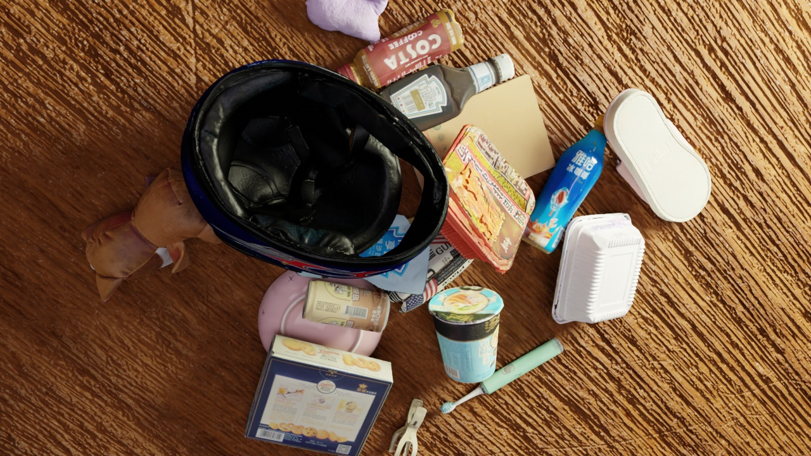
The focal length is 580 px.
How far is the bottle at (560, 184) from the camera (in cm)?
87.1
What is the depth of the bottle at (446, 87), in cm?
82.1
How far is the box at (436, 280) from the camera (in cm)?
87.8
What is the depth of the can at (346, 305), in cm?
82.2
